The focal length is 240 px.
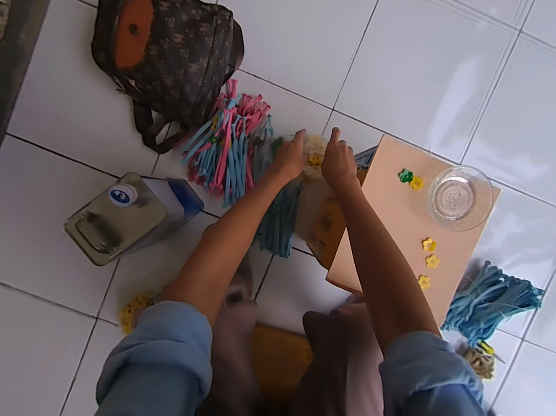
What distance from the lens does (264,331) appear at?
0.65 metres

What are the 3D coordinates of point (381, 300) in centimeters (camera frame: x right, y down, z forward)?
(12.0, 10.7, 27.6)

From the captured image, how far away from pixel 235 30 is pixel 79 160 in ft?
2.08

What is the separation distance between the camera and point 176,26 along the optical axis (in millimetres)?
486

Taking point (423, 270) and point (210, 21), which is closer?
point (423, 270)

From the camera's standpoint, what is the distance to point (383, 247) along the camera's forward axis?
0.990 ft

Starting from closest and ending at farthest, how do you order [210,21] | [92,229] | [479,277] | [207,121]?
1. [92,229]
2. [210,21]
3. [207,121]
4. [479,277]

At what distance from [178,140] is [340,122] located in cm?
43.4

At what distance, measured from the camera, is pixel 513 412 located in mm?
1027

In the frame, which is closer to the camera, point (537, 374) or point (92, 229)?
point (92, 229)

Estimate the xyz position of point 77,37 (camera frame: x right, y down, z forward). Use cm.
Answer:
(-54.9, -46.8, 65.4)

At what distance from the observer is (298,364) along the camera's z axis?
526 millimetres

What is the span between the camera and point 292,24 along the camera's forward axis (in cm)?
65.9

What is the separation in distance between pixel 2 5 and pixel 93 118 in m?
0.27

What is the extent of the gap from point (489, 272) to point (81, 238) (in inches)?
37.35

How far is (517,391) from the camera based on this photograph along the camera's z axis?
3.327 ft

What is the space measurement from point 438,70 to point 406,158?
1.580ft

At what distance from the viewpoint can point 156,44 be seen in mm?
486

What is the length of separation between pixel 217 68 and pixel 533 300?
93.3 centimetres

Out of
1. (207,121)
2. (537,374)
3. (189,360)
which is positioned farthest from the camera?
(537,374)

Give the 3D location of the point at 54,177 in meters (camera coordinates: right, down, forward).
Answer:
(-0.705, -0.096, 0.752)

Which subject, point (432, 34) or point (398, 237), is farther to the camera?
point (432, 34)

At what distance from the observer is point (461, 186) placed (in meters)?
0.42
